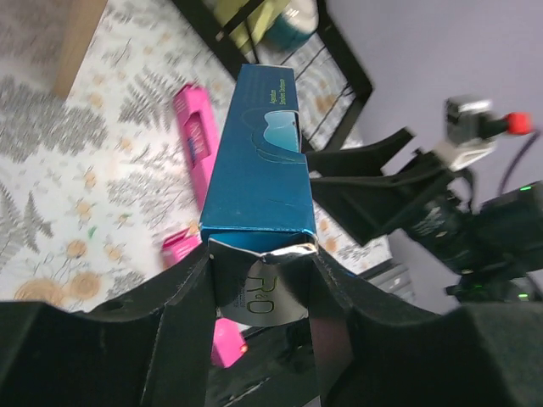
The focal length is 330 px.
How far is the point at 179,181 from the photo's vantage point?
1.432 feet

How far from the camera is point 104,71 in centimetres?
40.1

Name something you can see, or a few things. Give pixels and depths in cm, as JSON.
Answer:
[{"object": "carton", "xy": [259, 162], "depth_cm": 14.5}]

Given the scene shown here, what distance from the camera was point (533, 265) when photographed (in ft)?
0.989

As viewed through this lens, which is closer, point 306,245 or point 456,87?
point 306,245

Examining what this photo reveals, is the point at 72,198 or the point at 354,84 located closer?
the point at 72,198

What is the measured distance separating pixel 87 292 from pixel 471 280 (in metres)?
0.397

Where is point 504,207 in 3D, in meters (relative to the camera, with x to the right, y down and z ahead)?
(0.215, 0.001, 0.295)

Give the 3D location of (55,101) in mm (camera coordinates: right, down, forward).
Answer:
(-228, -115, 359)

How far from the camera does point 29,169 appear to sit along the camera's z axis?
33.1 cm

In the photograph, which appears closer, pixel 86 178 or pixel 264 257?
pixel 264 257

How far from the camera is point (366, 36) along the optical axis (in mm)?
747

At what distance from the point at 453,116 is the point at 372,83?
16.50 inches

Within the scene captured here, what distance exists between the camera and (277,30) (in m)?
0.548

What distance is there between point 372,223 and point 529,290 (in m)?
0.193

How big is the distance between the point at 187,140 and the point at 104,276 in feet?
0.651

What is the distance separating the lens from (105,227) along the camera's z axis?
14.41 inches

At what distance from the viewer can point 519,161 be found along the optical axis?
22.21 inches
